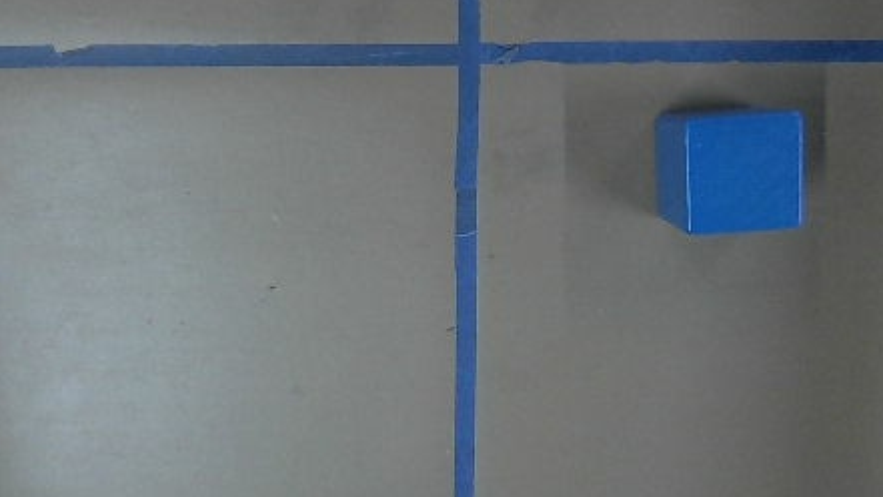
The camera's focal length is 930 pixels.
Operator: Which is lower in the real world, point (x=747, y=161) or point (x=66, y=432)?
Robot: point (x=66, y=432)
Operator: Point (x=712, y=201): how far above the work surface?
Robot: around 49 mm
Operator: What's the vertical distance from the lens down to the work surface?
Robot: around 435 mm
